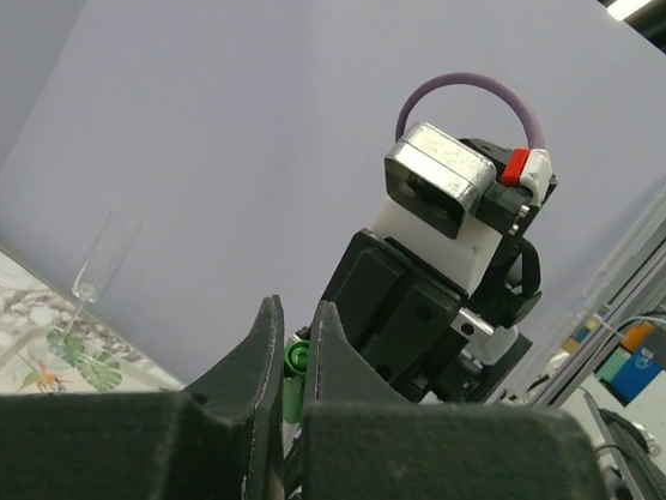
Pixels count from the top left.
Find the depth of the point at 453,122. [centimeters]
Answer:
79.4
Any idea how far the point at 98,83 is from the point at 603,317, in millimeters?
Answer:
952
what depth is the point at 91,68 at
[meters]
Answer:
0.835
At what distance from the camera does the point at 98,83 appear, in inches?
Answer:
33.0
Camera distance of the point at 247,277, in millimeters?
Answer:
859
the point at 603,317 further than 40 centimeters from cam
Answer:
yes
